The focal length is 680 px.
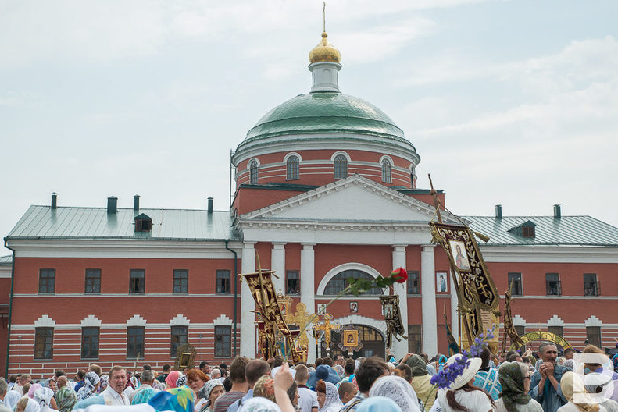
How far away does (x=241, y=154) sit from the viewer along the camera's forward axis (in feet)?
139

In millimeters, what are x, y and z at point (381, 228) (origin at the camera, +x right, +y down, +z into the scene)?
(3845, 1176, 35824)

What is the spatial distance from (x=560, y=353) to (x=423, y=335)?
13137 millimetres

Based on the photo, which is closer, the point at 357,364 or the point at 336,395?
the point at 336,395

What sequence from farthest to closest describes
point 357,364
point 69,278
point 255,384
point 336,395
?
point 69,278 → point 357,364 → point 336,395 → point 255,384

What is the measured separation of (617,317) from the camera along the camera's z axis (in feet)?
126

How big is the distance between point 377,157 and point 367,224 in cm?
596

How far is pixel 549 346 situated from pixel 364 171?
31622mm

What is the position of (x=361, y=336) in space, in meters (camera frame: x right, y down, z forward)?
(2.72, 6.78, 35.15)

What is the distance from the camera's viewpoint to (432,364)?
13408 millimetres

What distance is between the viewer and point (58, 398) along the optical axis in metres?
8.88

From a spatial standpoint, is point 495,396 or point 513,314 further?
point 513,314

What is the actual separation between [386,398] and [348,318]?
3056 centimetres

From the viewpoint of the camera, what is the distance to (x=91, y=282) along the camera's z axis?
114 ft

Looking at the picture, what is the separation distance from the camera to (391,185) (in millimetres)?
40020

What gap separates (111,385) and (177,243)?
27779mm

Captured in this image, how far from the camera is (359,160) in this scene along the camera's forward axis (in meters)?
39.5

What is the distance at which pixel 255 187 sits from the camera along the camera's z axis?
36955mm

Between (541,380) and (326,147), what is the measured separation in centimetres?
3190

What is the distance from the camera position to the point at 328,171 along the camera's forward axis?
128 feet

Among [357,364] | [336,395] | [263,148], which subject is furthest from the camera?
[263,148]

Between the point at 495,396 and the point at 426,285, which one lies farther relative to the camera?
the point at 426,285

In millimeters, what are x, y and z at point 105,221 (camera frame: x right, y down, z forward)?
(-11349, 889, 37812)
